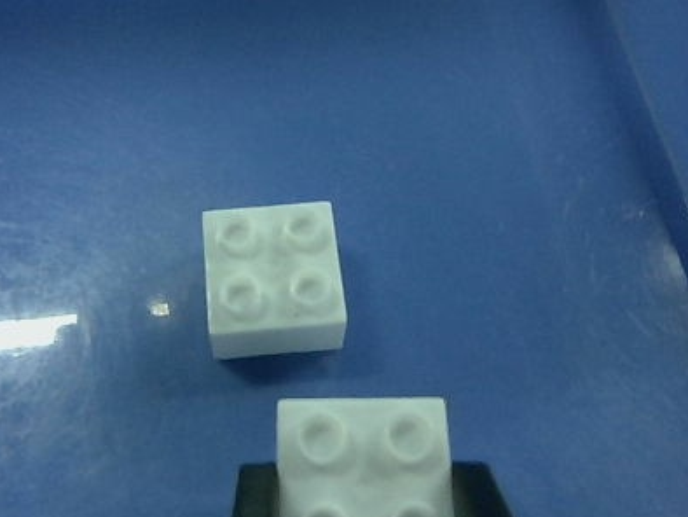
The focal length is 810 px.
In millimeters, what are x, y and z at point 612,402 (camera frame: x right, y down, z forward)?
(65, 35, 203)

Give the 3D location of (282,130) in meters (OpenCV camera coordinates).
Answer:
(-0.018, -0.037, 0.231)

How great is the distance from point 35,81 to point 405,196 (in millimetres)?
113

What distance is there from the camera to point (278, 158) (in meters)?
0.23

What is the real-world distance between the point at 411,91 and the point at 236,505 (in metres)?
0.14

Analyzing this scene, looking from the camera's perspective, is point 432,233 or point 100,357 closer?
point 100,357

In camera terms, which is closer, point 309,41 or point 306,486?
point 306,486

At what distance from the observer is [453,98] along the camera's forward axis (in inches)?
9.45

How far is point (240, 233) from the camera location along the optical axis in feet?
0.63

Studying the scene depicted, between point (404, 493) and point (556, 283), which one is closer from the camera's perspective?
point (404, 493)

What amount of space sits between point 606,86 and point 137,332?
0.15 metres

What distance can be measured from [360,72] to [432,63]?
0.02m

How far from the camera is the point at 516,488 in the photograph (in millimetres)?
193

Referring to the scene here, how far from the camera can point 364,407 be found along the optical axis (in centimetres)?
15.3

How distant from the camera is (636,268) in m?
0.22

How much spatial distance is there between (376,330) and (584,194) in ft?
0.24

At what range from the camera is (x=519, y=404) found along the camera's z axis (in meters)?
0.20

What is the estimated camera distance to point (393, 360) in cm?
20.4

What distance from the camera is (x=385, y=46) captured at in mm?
247

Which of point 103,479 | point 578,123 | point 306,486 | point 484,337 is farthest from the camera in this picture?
point 578,123

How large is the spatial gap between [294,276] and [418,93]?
0.08m

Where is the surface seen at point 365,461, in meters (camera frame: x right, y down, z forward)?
(0.004, 0.037, 0.149)

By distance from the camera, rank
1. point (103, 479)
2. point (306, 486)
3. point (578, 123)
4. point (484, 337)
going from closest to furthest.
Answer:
1. point (306, 486)
2. point (103, 479)
3. point (484, 337)
4. point (578, 123)
